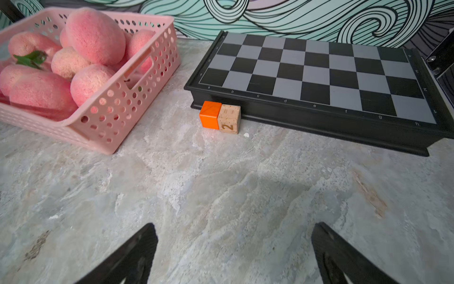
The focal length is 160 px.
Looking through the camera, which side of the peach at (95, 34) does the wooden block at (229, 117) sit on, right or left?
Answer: right
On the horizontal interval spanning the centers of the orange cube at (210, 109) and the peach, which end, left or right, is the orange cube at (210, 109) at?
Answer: right
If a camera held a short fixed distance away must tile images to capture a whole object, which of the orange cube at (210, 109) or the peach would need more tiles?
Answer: the peach
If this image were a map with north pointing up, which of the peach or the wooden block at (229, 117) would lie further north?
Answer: the peach
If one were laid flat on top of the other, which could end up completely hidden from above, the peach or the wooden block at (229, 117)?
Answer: the wooden block
